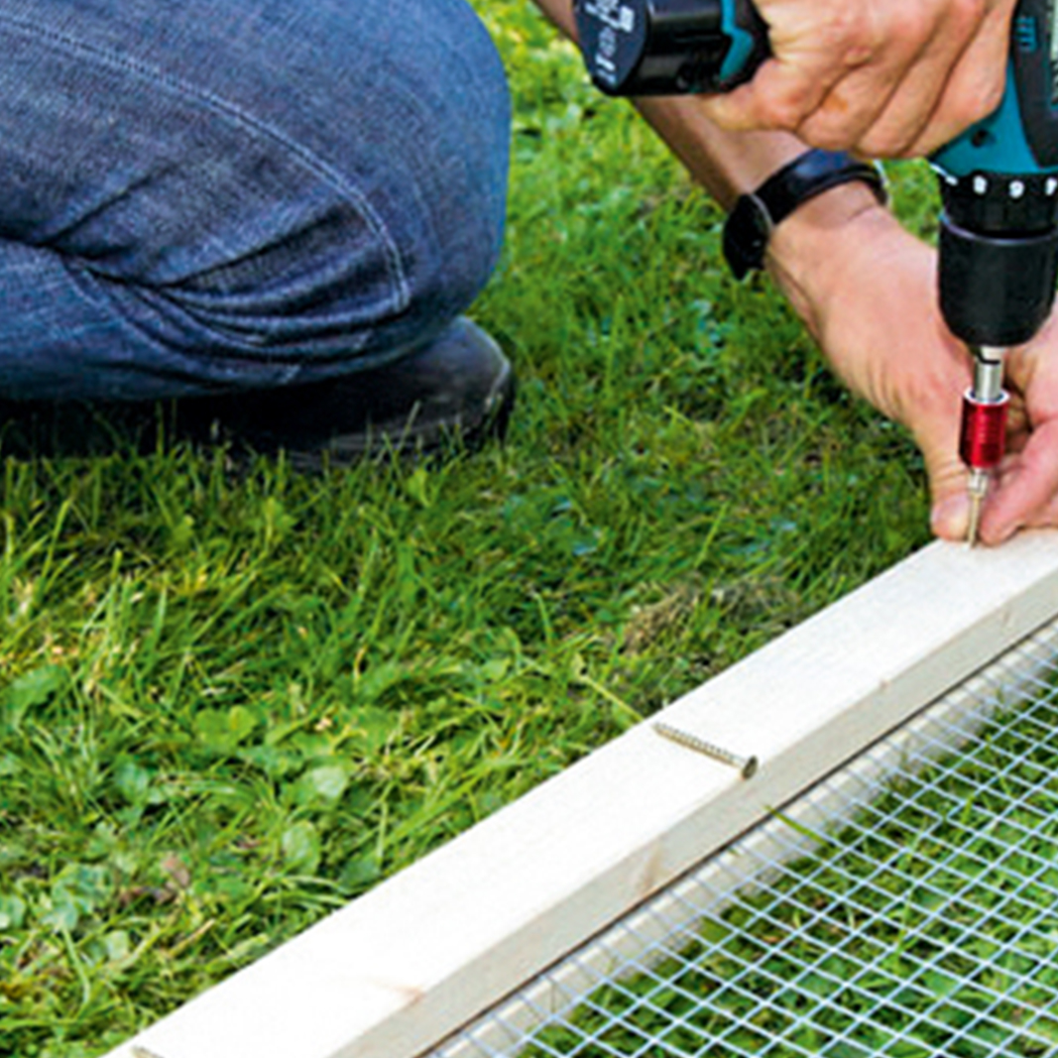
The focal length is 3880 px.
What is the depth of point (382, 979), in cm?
130.1
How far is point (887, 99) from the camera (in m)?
1.37
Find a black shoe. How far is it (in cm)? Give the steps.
Location: (369, 407)
Edge pixels: (177, 433), (512, 384)
Span in pixels = √((512 − 177)² + (433 − 384)²) = 339 px
Physical span ≈ 14.5 cm
Distance = focal length × physical span ÷ span in pixels = 3880 × 14.5 ÷ 339 = 166.0 cm
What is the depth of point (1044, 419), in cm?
153.0
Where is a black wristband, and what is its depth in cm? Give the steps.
Location: (786, 198)
Edge pixels: (724, 246), (867, 161)
Span in pixels = √((867 − 724)² + (246 − 161)²) = 166 px
Physical span ≈ 6.8 cm
Distance = focal length × physical span ÷ span in pixels = 3880 × 6.8 ÷ 166 = 158.9 cm
